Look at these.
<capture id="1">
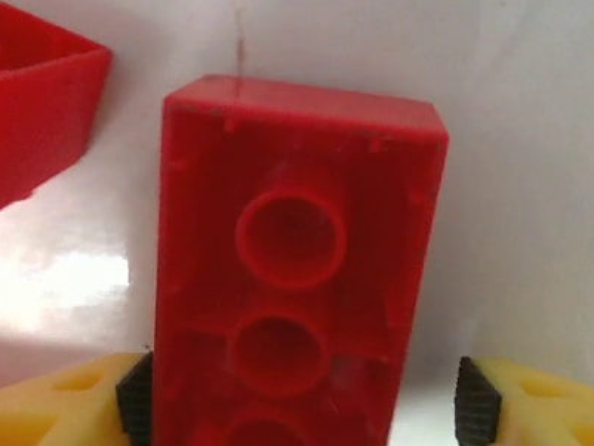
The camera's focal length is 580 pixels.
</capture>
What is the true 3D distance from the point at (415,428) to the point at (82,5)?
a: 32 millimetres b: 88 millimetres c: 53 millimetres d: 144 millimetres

b

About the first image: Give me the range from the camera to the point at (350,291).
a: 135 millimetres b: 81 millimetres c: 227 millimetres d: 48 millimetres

b

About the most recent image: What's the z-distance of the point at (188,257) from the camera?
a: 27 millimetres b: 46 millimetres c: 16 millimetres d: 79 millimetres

d

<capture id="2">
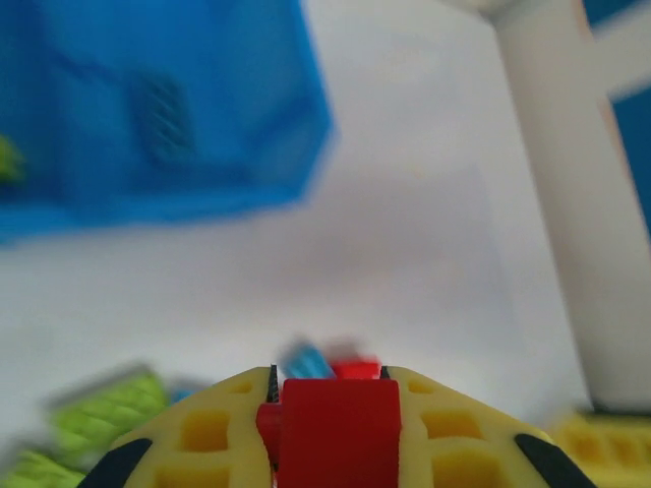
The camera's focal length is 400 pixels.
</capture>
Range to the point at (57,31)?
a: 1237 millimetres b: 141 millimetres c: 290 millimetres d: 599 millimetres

c

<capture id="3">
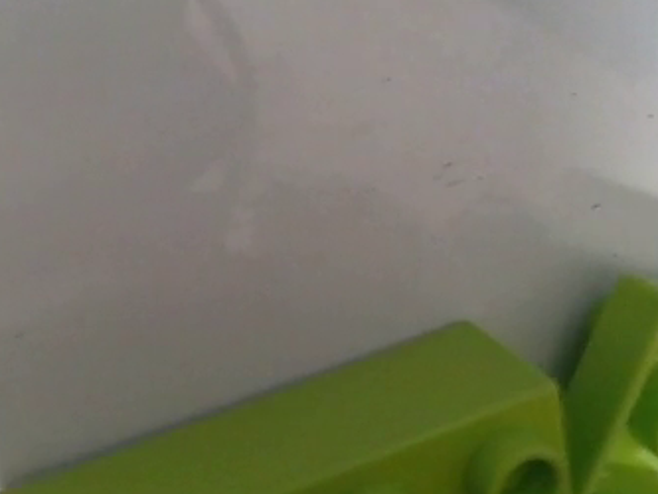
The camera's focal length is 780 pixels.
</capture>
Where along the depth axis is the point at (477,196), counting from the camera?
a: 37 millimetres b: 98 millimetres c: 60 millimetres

b

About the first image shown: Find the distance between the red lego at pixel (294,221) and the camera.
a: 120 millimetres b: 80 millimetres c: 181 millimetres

b

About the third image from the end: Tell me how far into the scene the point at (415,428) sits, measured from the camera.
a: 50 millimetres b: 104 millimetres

b

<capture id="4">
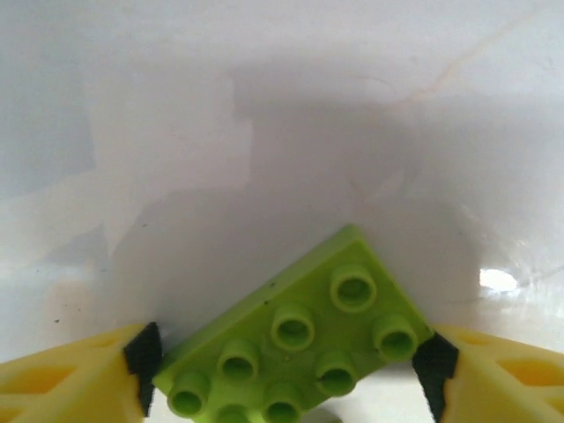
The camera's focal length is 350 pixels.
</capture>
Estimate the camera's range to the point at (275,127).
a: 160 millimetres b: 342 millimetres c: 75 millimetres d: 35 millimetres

c

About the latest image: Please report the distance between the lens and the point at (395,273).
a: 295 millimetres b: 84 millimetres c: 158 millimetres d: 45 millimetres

b

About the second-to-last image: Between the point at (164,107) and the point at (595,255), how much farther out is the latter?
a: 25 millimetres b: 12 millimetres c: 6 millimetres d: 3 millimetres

a

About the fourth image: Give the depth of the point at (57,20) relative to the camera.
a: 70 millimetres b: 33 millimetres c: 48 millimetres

a

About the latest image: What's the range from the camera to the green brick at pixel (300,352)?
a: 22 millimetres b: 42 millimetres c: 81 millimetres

c

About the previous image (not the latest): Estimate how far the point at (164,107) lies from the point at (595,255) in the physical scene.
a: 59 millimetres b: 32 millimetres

a

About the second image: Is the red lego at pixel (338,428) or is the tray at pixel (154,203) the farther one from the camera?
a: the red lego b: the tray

b

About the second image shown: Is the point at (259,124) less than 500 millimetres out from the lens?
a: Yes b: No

a

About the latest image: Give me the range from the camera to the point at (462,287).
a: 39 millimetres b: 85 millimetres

b

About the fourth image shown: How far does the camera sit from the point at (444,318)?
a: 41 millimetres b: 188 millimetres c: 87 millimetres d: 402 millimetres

c

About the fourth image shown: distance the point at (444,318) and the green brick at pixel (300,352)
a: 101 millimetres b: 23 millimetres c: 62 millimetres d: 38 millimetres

d

